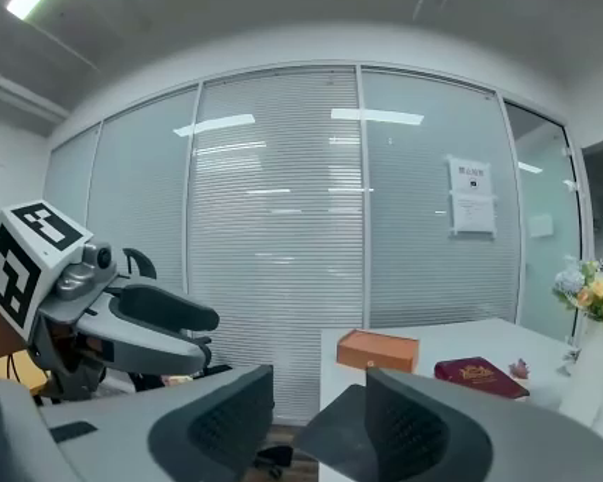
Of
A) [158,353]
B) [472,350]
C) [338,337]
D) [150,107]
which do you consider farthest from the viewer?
[150,107]

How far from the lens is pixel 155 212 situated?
1.267 m

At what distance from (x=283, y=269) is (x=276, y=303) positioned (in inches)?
7.67

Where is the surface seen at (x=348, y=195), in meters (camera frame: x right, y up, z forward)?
(0.258, 0.257, 1.149)

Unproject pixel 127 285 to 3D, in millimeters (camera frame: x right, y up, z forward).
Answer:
(-158, -36, 162)

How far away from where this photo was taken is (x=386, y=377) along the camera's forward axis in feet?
0.274

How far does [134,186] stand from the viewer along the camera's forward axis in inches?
51.47

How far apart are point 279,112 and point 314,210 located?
673 mm

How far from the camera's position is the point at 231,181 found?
1.225 meters

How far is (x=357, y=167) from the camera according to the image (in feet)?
3.786

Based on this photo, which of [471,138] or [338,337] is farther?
[471,138]

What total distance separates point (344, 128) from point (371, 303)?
1030 mm

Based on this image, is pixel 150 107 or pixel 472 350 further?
pixel 150 107

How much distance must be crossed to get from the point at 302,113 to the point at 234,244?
2.900 ft

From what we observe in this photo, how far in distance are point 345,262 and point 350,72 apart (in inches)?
49.11

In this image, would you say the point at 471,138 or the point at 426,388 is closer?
the point at 426,388

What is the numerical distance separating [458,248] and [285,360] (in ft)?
4.016

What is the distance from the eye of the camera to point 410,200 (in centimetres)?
112.2

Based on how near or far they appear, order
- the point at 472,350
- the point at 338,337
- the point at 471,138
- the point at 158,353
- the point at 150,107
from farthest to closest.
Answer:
the point at 150,107
the point at 471,138
the point at 338,337
the point at 472,350
the point at 158,353

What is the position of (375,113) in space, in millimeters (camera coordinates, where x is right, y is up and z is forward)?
(442, 800, 1177)

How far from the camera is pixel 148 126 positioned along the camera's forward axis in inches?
52.68

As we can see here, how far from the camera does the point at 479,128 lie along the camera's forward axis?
1.094 meters

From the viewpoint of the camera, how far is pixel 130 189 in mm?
1311
